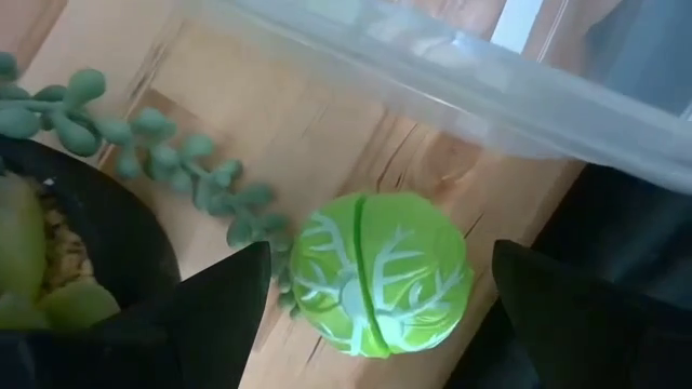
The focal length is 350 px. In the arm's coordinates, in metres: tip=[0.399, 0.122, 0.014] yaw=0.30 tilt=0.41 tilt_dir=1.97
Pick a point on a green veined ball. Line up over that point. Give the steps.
Green veined ball: pixel (377, 275)
Going straight down, the gripper lands at: (387, 254)
Error right in the image ~ -0.004 m
Error up in the image ~ -0.003 m
Image right, in the arm's axes = (cos(yaw), sin(yaw)) = (cos(0.30), sin(0.30)) = (0.955, 0.296)
Image up, in the arm's axes = (-sin(yaw), cos(yaw)) = (-0.296, 0.955)
Move = error right * image right + error up * image up = -0.004 * (0.955, 0.296) + (-0.003) * (-0.296, 0.955) = (-0.003, -0.004) m
Target = tip + move = (0.399, 0.122) + (-0.003, -0.004) = (0.396, 0.118) m
Distance to move = sqrt((-0.003)**2 + (-0.004)**2) = 0.005 m
Lined up before the move (within 0.02 m)? 0.005 < 0.02, so yes
